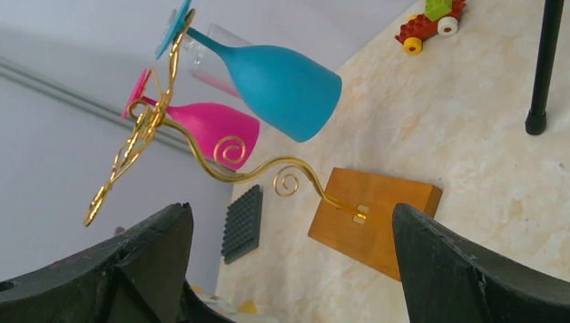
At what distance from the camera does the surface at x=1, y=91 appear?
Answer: 85.6 centimeters.
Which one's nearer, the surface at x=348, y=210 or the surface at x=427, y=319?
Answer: The surface at x=427, y=319.
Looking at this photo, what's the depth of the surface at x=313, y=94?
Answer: 38.1 centimeters.
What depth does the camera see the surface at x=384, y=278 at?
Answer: 49.2 centimeters.
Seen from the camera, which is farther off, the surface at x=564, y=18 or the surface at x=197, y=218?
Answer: The surface at x=197, y=218.
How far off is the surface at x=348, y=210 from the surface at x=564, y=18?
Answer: 34.4 centimeters.
